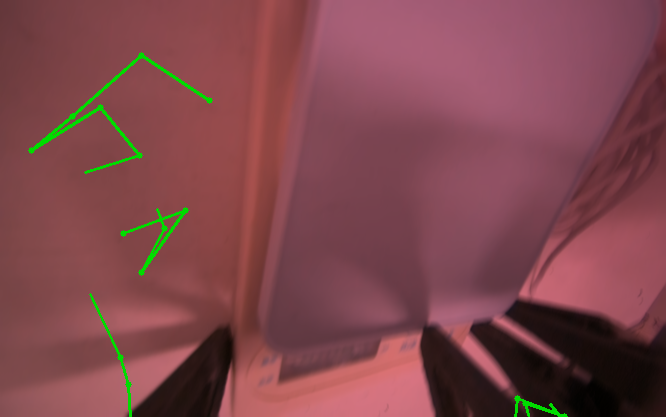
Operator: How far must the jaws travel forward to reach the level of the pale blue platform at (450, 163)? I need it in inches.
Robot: 0.3 in
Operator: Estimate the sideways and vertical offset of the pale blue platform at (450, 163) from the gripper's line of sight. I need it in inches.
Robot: 1.5 in right; 2.6 in up
